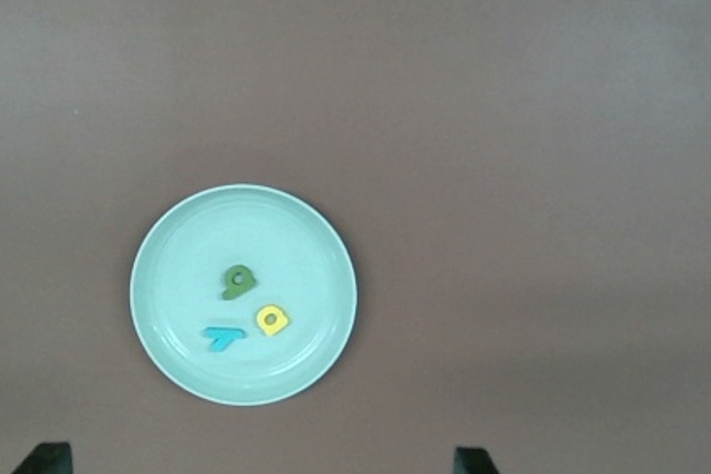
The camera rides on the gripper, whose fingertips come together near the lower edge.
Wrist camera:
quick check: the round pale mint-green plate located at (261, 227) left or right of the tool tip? Left
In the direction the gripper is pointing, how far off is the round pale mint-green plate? 41.7 cm
